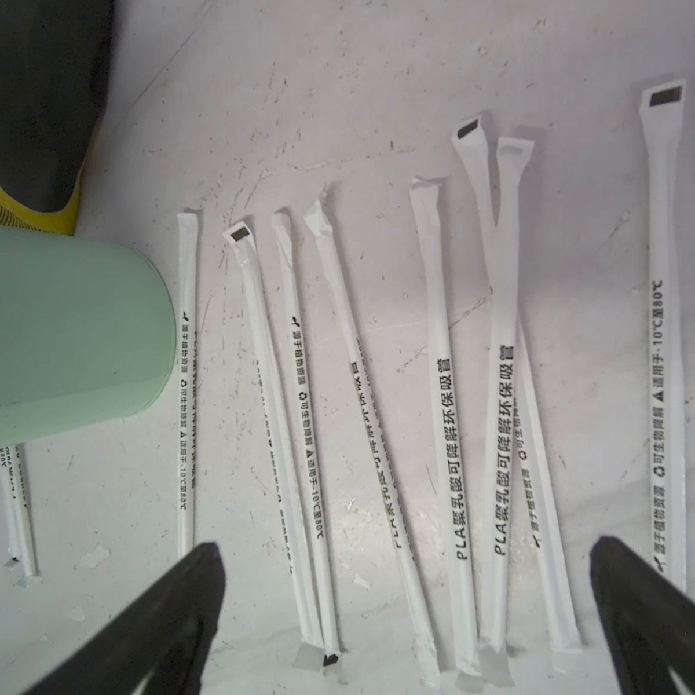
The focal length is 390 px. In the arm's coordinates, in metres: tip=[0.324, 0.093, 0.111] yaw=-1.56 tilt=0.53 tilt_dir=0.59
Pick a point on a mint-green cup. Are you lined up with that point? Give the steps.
Mint-green cup: at (14, 329)
Where the gripper would land: (466, 449)
Gap right in the picture ≈ -0.179 m
Gap up in the picture ≈ 0.052 m
Picture right, in the arm's axes = (cos(yaw), sin(yaw)) = (cos(-1.56), sin(-1.56)) = (0.011, -1.000)
Picture up, in the arm's axes = (-sin(yaw), cos(yaw)) = (1.000, 0.011)
Move = gap right * picture right + gap up * picture up = -0.179 * (0.011, -1.000) + 0.052 * (1.000, 0.011) = (0.050, 0.180) m
New position = tip + move = (0.324, 0.093) + (0.050, 0.180) = (0.374, 0.273) m
Length of the move = sqrt(0.050^2 + 0.180^2) = 0.187 m
Lined up (within 0.02 m)? 0.187 >= 0.02, so no
